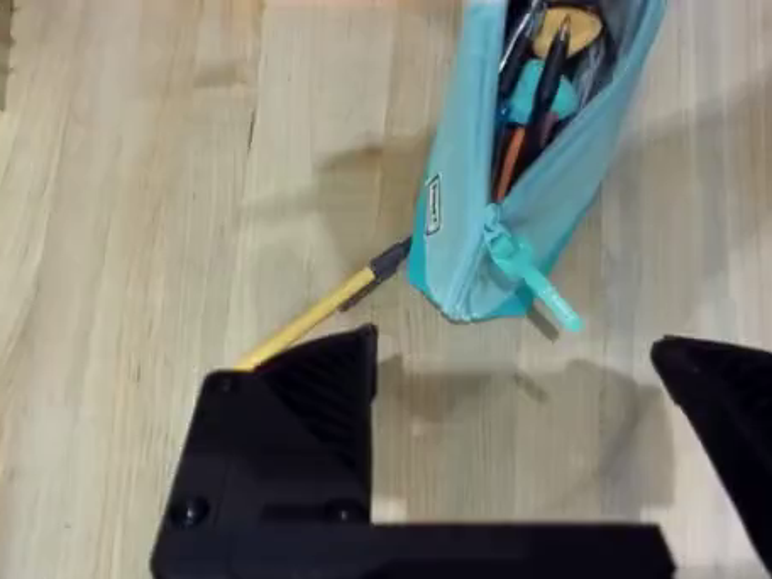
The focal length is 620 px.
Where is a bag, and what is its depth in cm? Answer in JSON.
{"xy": [544, 161], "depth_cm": 29.1}
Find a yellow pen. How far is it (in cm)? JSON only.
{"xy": [324, 305], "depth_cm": 38.0}
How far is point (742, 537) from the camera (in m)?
0.33
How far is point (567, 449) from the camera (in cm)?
35.3
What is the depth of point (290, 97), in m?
0.42
